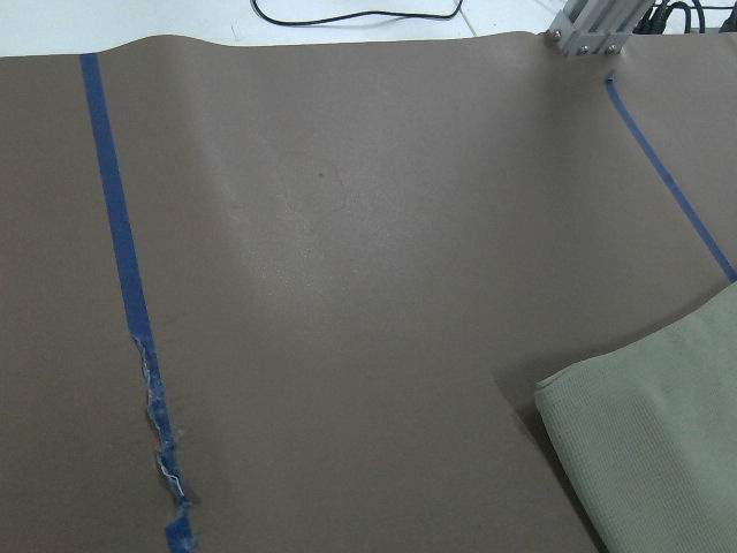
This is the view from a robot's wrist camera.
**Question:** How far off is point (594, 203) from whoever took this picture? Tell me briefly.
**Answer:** Roughly 38.8 centimeters.

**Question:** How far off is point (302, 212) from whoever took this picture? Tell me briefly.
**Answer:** Roughly 32.2 centimeters.

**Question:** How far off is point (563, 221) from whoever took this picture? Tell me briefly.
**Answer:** Roughly 37.2 centimeters.

